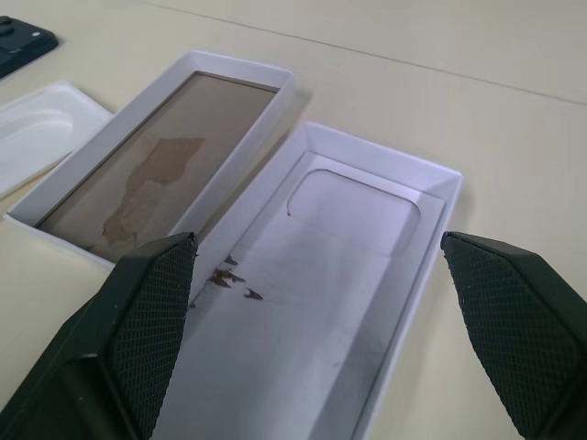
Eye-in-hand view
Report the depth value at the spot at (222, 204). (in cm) The spot at (222, 204) sits about 22.8 centimetres away.
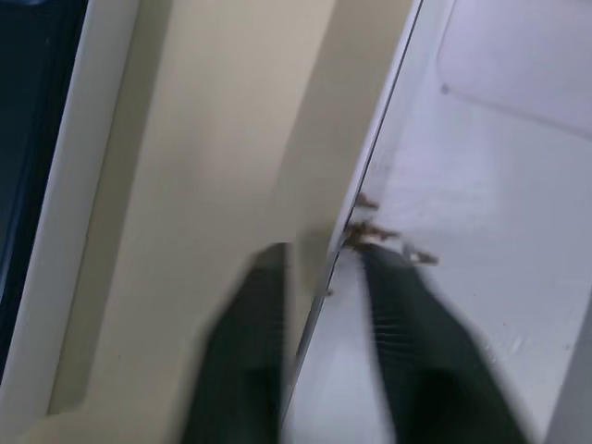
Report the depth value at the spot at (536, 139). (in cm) The spot at (536, 139) sits about 10.9 centimetres away.
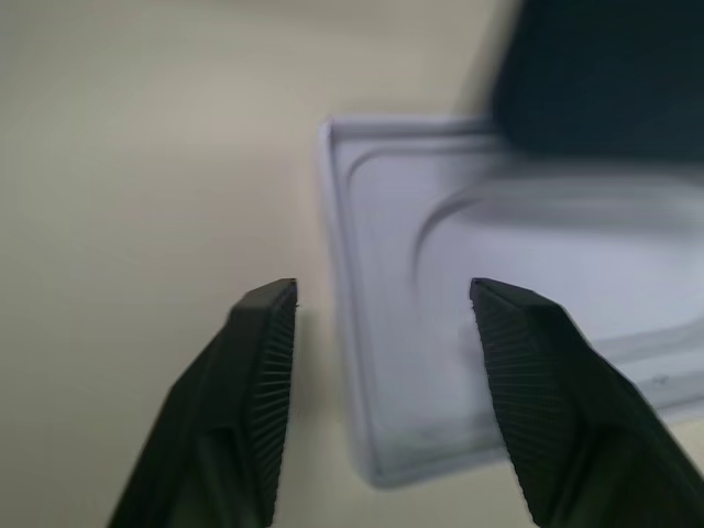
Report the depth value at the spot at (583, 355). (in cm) The spot at (583, 355) sits about 6.6 centimetres away.
